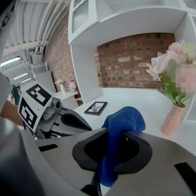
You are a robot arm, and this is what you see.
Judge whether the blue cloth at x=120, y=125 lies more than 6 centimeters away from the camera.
Yep.

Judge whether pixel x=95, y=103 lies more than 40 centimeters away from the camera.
Yep.

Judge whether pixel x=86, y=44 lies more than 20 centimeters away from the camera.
Yep.

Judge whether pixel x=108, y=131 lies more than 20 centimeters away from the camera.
Nope.

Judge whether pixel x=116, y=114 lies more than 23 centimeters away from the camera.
Nope.

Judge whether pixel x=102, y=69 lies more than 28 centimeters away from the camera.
Yep.

